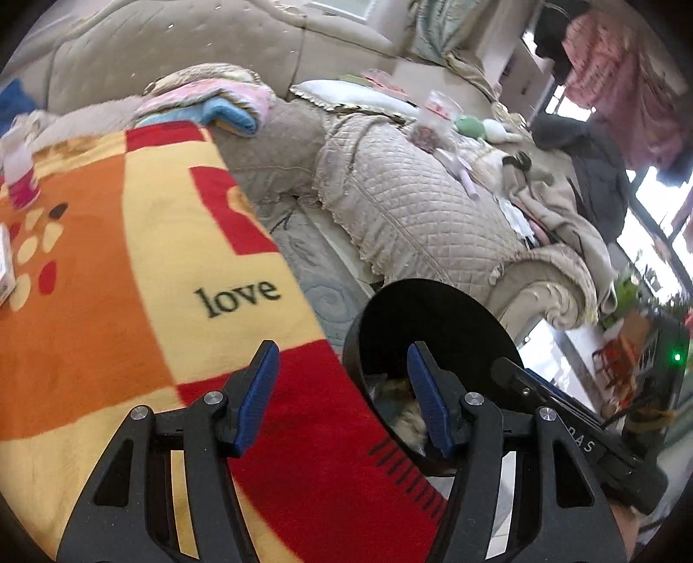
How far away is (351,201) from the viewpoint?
37.96 inches

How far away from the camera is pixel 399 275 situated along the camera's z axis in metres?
0.824

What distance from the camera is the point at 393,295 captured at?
0.265m

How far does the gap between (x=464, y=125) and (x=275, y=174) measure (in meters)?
0.883

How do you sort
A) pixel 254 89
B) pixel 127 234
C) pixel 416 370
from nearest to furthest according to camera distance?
pixel 416 370 → pixel 127 234 → pixel 254 89

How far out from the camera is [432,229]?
0.701 metres

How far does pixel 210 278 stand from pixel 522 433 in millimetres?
194

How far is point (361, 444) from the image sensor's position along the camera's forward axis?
13.5 cm

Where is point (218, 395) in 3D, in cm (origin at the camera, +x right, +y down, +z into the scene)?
(-4.2, 3.7, 7.7)

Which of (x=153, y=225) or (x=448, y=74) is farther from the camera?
(x=448, y=74)

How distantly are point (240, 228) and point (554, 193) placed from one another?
108.0 cm

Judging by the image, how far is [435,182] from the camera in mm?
741

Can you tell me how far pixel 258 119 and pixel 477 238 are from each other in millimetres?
781

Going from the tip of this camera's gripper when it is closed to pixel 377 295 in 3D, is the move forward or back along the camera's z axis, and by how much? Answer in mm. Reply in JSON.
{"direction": "forward", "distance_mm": 111}

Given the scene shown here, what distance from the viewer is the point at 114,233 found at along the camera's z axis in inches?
6.32

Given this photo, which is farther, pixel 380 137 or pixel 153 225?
pixel 380 137

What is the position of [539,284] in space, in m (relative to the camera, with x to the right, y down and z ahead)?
(0.458, 0.005, 0.501)

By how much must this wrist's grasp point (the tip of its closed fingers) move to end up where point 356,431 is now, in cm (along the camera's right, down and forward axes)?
(0.8, 5.3, 0.9)

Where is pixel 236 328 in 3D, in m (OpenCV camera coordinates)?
(-0.066, 0.029, 0.156)

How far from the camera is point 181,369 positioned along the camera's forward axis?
122mm

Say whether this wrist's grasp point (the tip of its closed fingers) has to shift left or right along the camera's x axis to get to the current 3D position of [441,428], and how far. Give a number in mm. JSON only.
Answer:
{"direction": "right", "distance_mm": 31}

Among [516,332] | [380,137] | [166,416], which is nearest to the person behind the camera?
[166,416]

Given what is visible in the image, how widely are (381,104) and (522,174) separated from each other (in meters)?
0.788

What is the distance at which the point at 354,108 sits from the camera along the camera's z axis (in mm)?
1051

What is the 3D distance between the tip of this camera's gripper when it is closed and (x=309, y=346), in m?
0.045

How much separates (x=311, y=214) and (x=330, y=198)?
12.9 cm

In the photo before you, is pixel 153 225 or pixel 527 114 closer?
pixel 153 225
